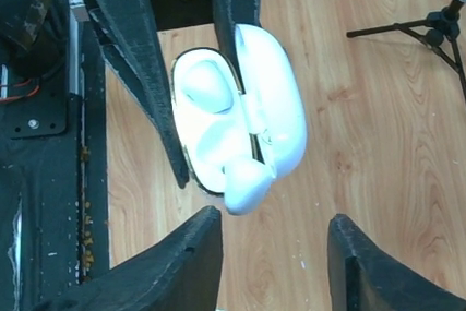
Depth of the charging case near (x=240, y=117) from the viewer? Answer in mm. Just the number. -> 156
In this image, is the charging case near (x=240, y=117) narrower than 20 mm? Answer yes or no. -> no
